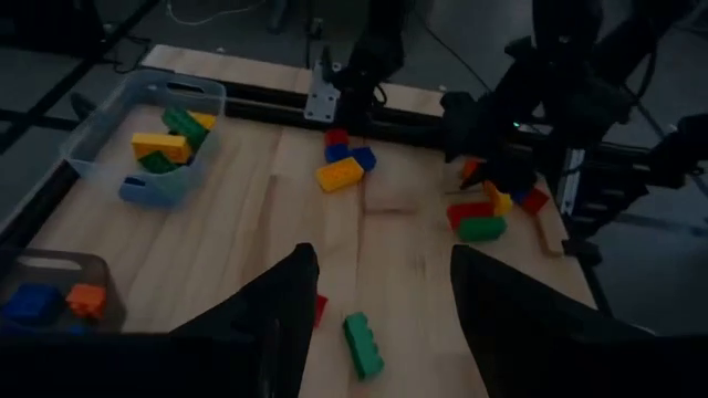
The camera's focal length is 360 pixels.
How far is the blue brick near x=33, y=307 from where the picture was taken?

0.347 m

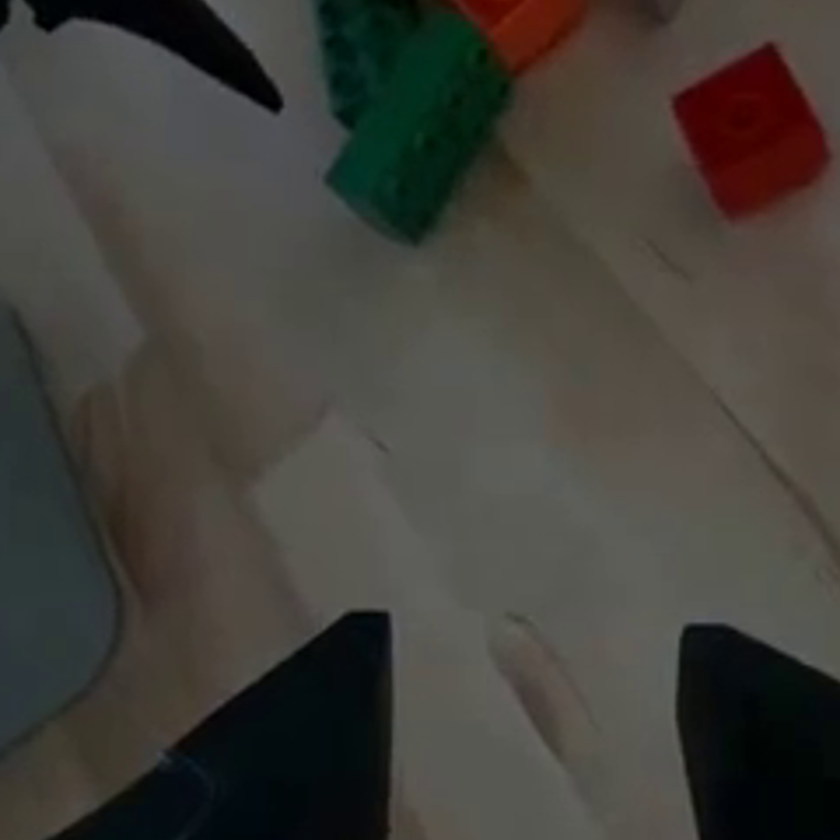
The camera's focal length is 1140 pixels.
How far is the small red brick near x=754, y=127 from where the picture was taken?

0.301 m

